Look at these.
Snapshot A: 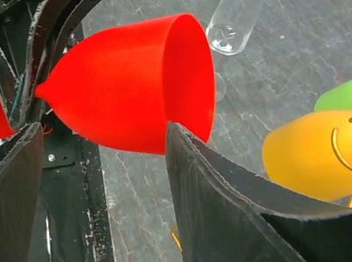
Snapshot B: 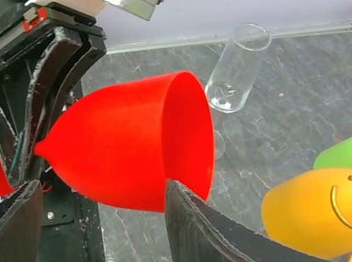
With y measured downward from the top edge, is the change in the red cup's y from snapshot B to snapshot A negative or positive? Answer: negative
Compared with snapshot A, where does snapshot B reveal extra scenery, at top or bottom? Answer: top
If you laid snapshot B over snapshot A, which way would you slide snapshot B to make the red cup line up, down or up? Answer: up
